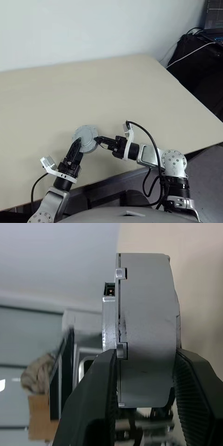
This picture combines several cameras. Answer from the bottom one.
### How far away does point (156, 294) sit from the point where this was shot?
9.4 cm

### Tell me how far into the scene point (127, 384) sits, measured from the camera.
9.7 cm

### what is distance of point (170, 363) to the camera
9.0 cm

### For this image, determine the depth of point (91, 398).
6.4 cm

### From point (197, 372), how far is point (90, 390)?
3.7 cm

